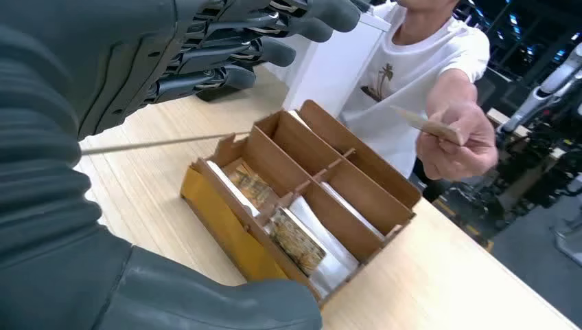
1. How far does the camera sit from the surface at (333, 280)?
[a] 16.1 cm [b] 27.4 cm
b
